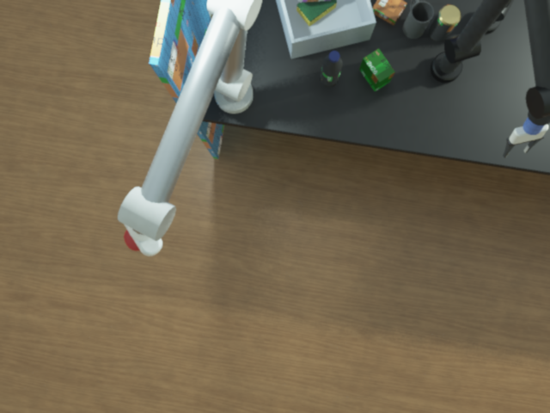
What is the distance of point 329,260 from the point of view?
2.22m

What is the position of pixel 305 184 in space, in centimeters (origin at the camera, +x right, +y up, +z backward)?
(13.2, 9.5, -225.6)

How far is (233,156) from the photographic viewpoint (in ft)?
7.47

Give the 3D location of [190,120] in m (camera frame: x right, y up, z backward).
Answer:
(-0.195, 0.199, -1.207)

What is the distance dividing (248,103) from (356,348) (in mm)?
1137

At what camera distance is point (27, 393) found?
7.162 ft

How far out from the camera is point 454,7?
5.126 ft

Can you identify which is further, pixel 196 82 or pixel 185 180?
pixel 185 180

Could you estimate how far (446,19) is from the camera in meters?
1.56

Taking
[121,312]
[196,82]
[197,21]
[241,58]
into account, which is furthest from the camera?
[121,312]

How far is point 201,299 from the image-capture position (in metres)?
2.21

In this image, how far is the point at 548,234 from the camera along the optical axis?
7.254 feet

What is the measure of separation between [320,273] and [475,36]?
1159mm

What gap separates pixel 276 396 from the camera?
7.090 feet

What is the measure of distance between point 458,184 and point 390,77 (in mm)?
820

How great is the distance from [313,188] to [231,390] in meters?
0.91

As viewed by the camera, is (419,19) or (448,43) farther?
(419,19)
